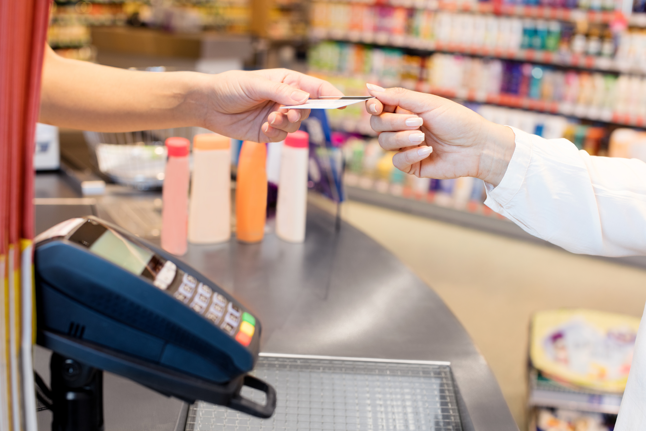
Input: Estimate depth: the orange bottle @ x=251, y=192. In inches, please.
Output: 49.8 in
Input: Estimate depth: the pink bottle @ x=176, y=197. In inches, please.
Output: 46.9 in
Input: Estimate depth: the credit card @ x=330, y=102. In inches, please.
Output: 35.2 in
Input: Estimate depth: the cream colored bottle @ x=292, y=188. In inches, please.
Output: 50.1 in
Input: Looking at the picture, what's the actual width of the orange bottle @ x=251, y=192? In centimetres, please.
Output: 4.4 cm
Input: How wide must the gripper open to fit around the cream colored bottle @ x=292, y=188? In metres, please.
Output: 0.042 m
